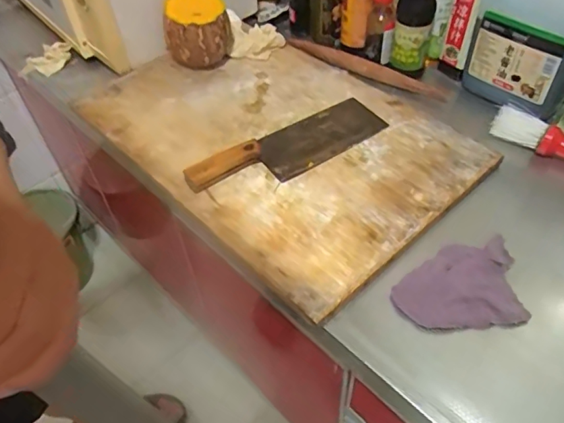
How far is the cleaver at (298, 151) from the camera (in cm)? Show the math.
Endpoints: (193, 191), (377, 115)
Physical span ≈ 31.2 cm
Span in pixels = √((377 − 193)² + (191 − 115)²) = 199 px
Focal length ≈ 490 px
Distance = focal length × physical span / span in pixels = 490 × 31.2 / 199 = 76.8 cm
